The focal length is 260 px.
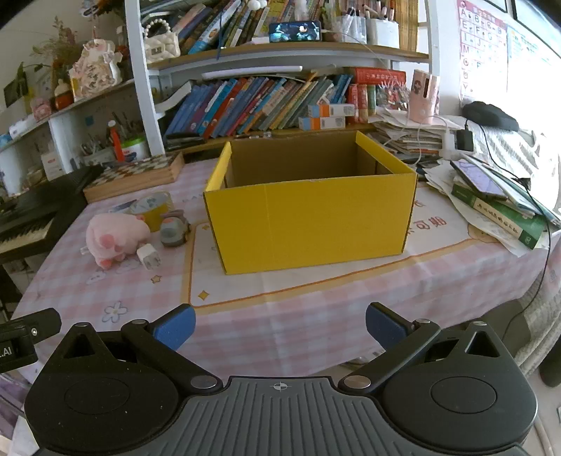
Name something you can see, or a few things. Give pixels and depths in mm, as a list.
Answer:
- grey toy car [174, 228]: 376 mm
- white charger plug [149, 257]: 341 mm
- pink plush toy [117, 235]: 329 mm
- open yellow cardboard box [312, 214]: 285 mm
- phone [492, 193]: 361 mm
- wooden chessboard box [135, 177]: 585 mm

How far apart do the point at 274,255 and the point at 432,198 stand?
35.2 cm

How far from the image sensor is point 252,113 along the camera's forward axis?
76.5 centimetres

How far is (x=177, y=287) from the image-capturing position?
0.32 m

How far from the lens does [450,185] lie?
464 mm

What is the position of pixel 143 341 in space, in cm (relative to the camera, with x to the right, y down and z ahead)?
(-4.2, 3.0, 6.8)

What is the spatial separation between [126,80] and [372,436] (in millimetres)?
916

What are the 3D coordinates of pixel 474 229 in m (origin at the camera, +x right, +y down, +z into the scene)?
(0.333, -0.024, 0.365)

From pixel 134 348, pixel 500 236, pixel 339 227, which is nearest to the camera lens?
pixel 134 348

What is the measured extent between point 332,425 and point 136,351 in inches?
2.37

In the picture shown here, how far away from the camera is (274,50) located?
632 millimetres

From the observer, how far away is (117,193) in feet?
1.95

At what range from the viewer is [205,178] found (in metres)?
0.62

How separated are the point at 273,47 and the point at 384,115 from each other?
395mm

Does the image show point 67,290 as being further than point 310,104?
No

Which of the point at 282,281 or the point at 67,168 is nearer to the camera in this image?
the point at 282,281

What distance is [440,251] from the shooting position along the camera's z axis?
332 mm

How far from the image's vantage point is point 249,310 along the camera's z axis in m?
0.28
